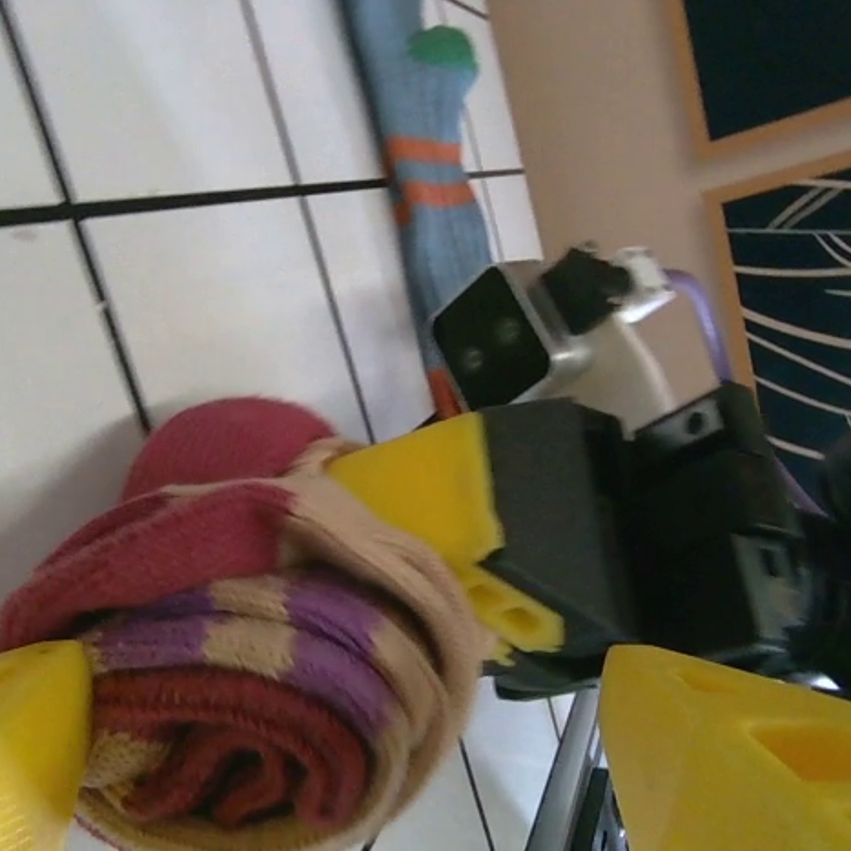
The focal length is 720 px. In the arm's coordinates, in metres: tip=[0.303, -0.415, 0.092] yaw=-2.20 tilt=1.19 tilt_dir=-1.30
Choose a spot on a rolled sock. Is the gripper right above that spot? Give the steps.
Rolled sock: at (248, 653)
Spot straight below the gripper: (330, 680)
Gap right in the image: about -0.007 m
Gap up in the image: about 0.004 m
Image right, in the arm's axes = (cos(yaw), sin(yaw)) = (cos(-2.20), sin(-2.20)) = (-0.589, -0.808)
Image up, in the arm's axes = (-sin(yaw), cos(yaw)) = (0.808, -0.589)
Move = gap right * image right + gap up * image up = -0.007 * (-0.589, -0.808) + 0.004 * (0.808, -0.589) = (0.007, 0.003) m
New position = tip + move = (0.303, -0.415) + (0.007, 0.003) = (0.310, -0.412) m
Length of the move = sqrt(0.007^2 + 0.003^2) = 0.008 m
Lined up (within 0.02 m)? 0.008 < 0.02, so yes
